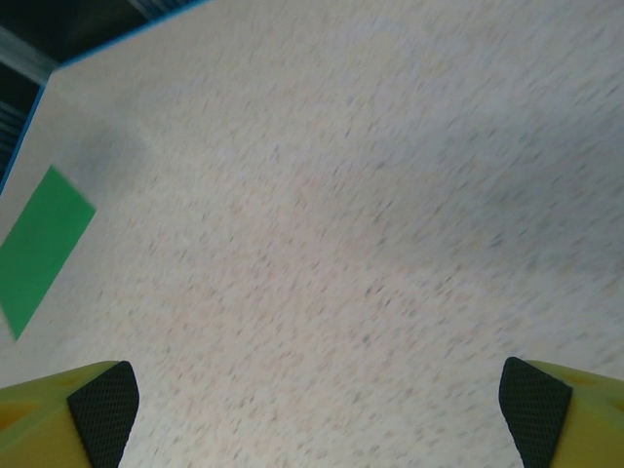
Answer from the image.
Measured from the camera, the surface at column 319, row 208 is 12.1 in away.
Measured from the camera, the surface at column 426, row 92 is 11.5 in away.
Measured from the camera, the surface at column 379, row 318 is 10.0 in away.
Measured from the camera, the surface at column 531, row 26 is 10.5 in away.
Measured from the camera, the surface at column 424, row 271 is 9.8 in away.
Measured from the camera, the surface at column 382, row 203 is 11.0 in away.
